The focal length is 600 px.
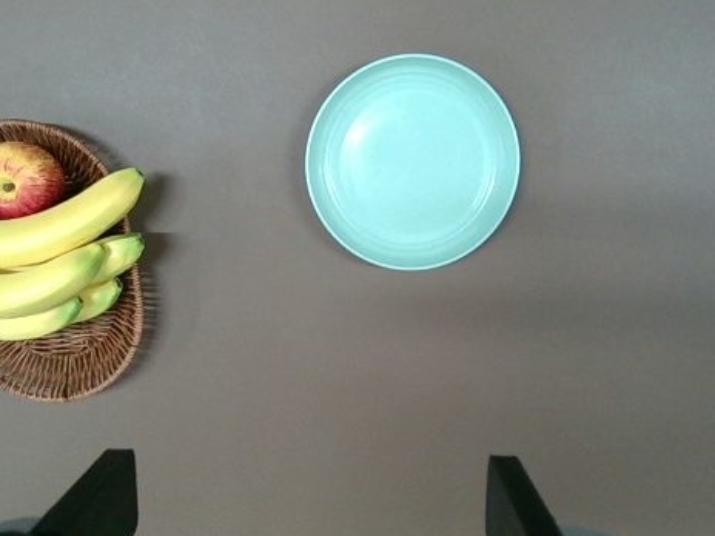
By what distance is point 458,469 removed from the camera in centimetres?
64.6

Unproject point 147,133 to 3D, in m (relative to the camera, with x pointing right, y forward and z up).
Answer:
(-0.203, 0.573, 0.130)

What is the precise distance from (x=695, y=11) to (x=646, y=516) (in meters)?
0.52

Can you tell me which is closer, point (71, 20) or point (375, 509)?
point (71, 20)

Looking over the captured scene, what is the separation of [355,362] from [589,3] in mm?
410

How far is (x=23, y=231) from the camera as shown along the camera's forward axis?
1.663ft

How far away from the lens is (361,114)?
0.56m

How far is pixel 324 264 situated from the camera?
599 mm

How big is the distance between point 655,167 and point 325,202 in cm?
32.0

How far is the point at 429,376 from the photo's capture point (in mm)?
623

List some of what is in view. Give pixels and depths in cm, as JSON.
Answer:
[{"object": "plate", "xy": [412, 162], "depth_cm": 57.0}]

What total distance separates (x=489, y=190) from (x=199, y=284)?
0.990 ft

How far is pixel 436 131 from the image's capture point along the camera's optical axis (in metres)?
0.56

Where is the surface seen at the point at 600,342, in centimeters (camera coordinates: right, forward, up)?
(24.9, 61.4, -7.7)

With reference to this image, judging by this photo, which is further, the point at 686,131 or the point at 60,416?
the point at 60,416

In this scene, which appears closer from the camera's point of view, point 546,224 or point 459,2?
point 459,2

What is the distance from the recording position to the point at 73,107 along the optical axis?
1.863ft

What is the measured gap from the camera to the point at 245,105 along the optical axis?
0.57m
